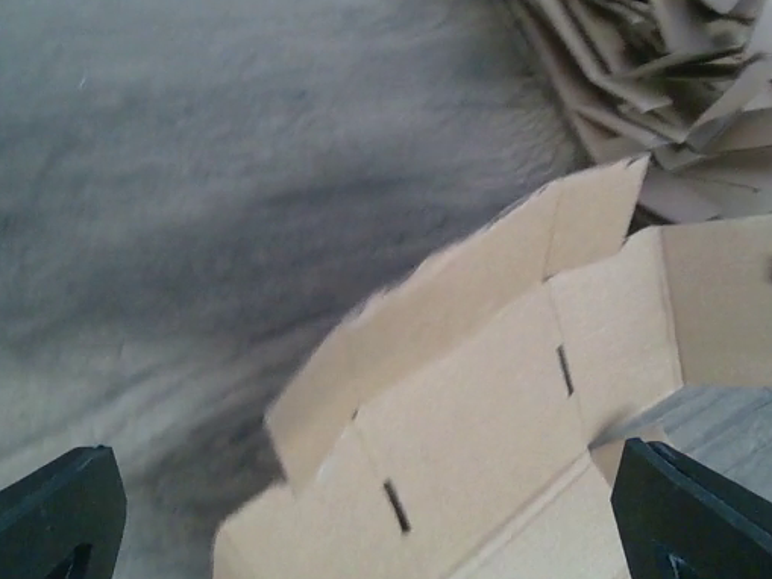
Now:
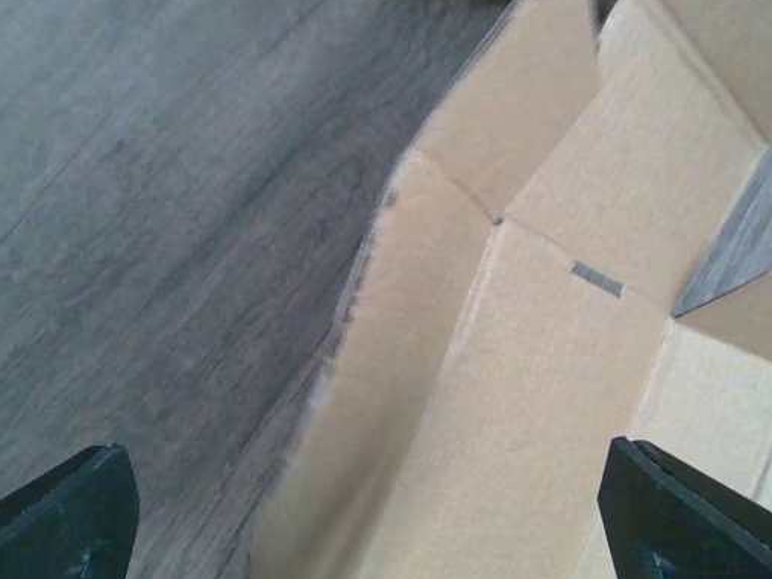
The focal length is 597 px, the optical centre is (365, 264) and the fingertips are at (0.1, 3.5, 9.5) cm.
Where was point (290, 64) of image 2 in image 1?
[439, 125]
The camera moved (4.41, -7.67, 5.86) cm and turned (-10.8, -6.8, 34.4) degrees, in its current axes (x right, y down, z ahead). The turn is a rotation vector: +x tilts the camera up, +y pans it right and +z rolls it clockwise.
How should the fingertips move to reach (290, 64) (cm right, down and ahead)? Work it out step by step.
Match in image 1: (439, 125)
Lens distortion: small
With the camera's turn undone = (439, 125) rotated by (10.8, 6.8, -34.4) degrees = (381, -38)
Parallax in y = -38 − 64 = -102 px
Pixels from centre = -38 − 264 = -302 px
Depth = (focal length × move down − pixels from centre × move ahead) / parallax = (597 × (-7.67) − (-302) × 5.86) / (-102) = (-4578.99 − (-1769.72)) / (-102) = -2809.27 / (-102) = 27.5 cm
Right of the camera = (x − centre x) × depth / focal length = (290 − 365) × 27.5 / 597 = -3.5 cm
Down from the camera = (y − centre y) × depth / focal length = (64 − 264) × 27.5 / 597 = -9.2 cm
From the fingertips = (right, down, depth) − fingertips = (-3.5, -9.2, 27.5) − (0.1, 3.5, 9.5) = (-3.6, -12.7, 18.0) cm
Would the fingertips close on that exact spot? no
